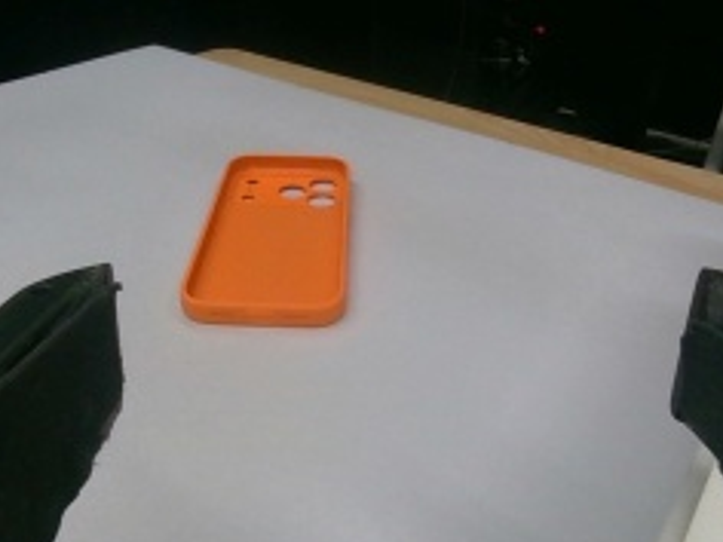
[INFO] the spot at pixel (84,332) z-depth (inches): 3.1
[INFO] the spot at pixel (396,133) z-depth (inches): 19.2
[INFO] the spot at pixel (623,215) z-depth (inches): 15.4
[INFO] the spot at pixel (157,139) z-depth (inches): 18.2
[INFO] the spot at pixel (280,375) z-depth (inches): 10.5
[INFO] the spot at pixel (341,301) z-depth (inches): 11.6
